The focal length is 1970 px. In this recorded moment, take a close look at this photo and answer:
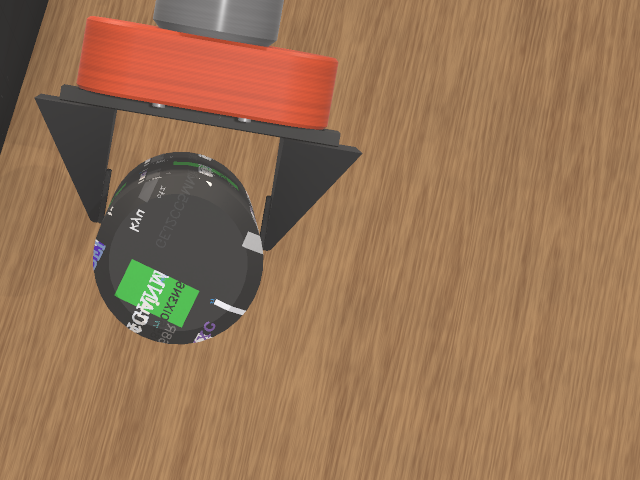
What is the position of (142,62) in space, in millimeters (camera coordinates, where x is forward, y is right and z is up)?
(760, -69, 69)

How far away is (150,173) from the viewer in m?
0.755

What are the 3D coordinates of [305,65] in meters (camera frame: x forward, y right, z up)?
(0.765, -0.006, 0.068)

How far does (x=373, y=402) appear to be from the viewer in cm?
182.0

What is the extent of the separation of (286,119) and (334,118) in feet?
3.913

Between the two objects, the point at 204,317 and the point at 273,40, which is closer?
the point at 204,317

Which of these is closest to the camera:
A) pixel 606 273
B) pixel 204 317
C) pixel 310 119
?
pixel 204 317

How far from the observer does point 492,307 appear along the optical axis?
1.850 metres

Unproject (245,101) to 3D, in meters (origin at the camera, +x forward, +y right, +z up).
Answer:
(0.764, -0.029, 0.054)

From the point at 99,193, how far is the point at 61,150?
23 millimetres

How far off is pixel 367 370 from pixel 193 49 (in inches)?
43.13

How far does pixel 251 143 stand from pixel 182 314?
4.055 ft

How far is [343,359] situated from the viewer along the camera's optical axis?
184.1cm

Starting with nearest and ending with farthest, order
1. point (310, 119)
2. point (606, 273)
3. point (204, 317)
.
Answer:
1. point (204, 317)
2. point (310, 119)
3. point (606, 273)

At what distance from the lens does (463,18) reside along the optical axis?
1993 millimetres

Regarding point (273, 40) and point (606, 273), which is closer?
point (273, 40)

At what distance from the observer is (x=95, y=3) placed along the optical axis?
2045mm

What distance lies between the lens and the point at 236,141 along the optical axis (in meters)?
1.956

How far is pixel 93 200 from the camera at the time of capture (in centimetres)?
78.1

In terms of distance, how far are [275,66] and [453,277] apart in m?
1.118

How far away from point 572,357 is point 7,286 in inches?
21.59

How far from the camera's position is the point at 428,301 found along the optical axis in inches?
73.19
